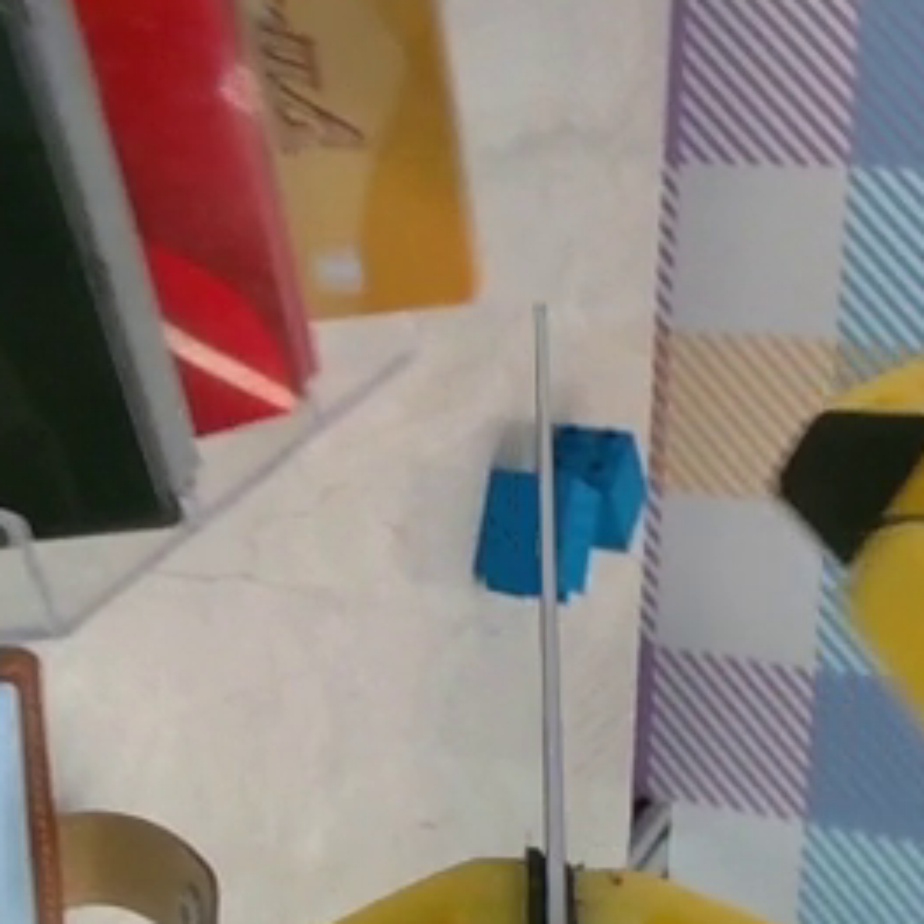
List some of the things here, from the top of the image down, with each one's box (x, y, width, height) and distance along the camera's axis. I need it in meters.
- blue plastic piece: [556, 427, 92, 126]; 0.528 m
- blue plastic piece: [476, 469, 126, 133]; 0.486 m

